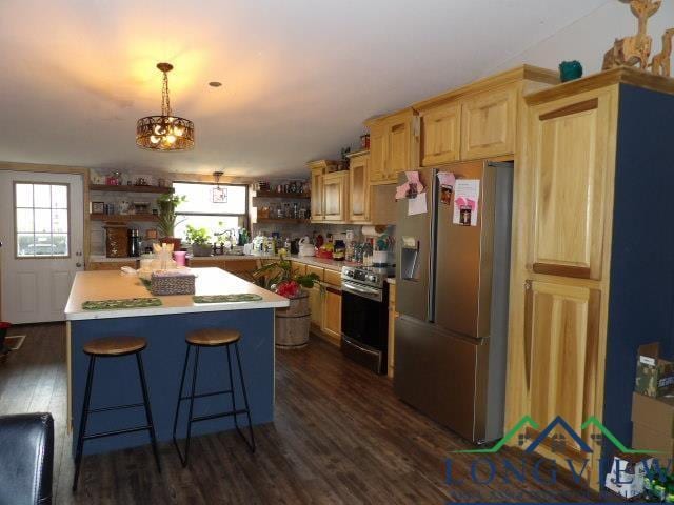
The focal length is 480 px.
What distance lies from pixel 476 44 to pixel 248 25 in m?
1.62

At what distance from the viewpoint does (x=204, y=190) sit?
21.9 ft

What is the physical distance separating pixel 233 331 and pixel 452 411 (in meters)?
1.49

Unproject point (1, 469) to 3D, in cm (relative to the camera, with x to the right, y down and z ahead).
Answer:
(-89, 58, 128)

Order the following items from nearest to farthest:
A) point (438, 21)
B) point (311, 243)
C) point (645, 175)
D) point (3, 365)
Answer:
point (645, 175) → point (438, 21) → point (3, 365) → point (311, 243)

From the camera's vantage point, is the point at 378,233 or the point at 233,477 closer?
the point at 233,477

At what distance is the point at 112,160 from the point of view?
5.76 m

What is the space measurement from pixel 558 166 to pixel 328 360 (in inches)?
111

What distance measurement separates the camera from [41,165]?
566cm

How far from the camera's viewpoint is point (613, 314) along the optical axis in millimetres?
2424

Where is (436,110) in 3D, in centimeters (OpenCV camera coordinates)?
(71, -101, 344)

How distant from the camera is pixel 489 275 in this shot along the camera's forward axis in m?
2.92

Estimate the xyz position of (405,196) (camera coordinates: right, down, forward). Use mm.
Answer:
(501, -409, 3512)

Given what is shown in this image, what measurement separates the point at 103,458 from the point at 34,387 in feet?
4.86

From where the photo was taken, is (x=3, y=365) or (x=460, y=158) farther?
(x=3, y=365)

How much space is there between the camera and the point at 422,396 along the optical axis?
3379 millimetres

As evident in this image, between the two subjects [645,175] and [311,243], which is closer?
[645,175]

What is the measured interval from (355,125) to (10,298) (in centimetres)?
447

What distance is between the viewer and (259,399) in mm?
3211

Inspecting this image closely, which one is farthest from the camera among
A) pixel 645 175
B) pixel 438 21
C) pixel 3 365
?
pixel 3 365

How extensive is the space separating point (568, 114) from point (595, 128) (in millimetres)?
190

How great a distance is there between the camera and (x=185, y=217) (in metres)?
6.56

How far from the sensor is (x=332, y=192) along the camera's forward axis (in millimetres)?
5844
